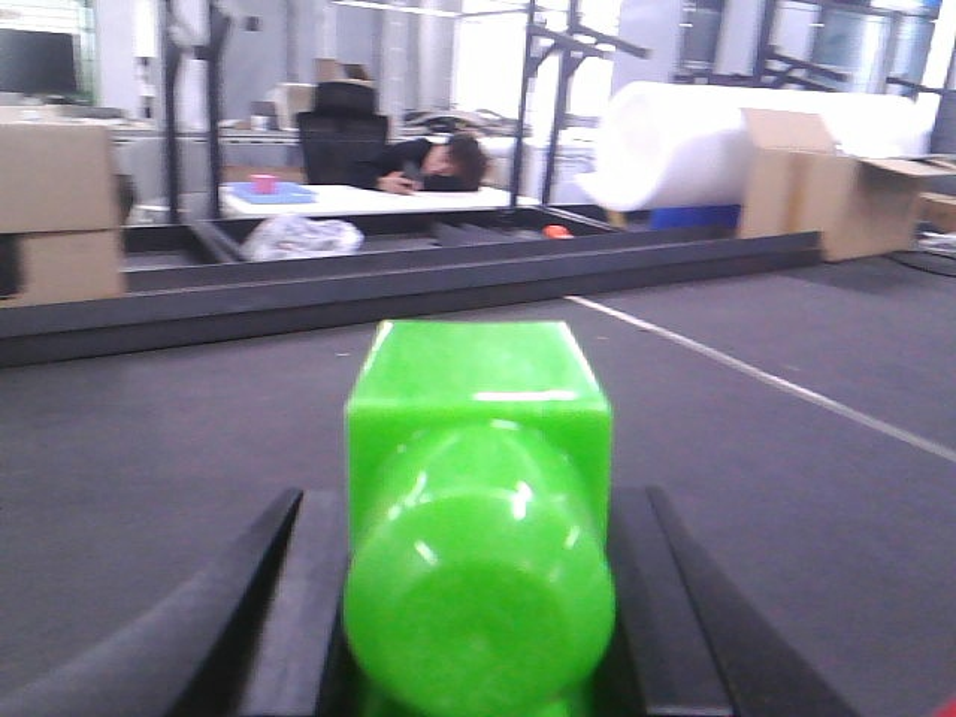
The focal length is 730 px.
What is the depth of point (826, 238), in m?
1.676
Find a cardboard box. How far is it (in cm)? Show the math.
Position in the image: (61, 239)
Endpoints: (61, 124), (61, 300)
Size in the image = 300 - 124 = 176 px
True size ≈ 23.1 cm
Depth = focal length * true size / size in the image = 730 * 23.1 / 176 = 95.8 cm
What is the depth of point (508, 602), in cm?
8.2
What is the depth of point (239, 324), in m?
1.081
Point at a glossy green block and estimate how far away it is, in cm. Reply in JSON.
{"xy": [480, 590], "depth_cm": 8.1}
